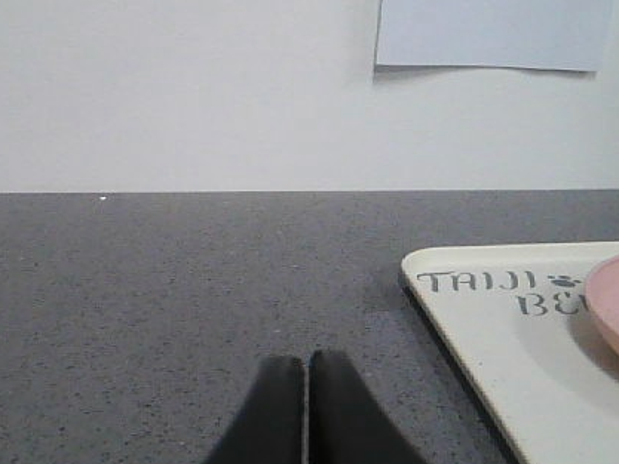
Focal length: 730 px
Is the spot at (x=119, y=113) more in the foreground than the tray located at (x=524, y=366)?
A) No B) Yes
A
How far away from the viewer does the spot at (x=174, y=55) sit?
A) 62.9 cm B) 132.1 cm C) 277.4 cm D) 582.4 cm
A
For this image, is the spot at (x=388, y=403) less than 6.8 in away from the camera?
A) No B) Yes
A
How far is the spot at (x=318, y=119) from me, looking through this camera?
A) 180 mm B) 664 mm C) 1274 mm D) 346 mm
B
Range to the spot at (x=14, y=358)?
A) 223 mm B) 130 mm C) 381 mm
C
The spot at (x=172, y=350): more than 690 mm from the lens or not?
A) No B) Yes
A
